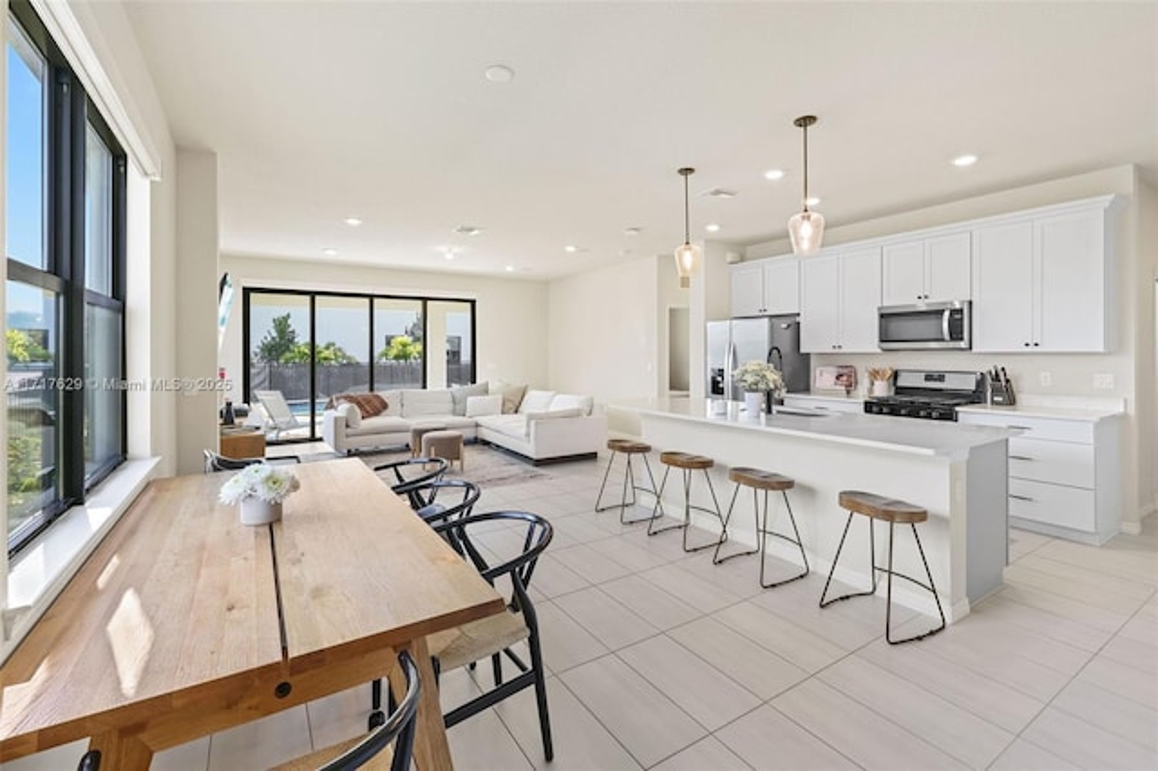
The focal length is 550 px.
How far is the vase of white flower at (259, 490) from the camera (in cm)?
197.2
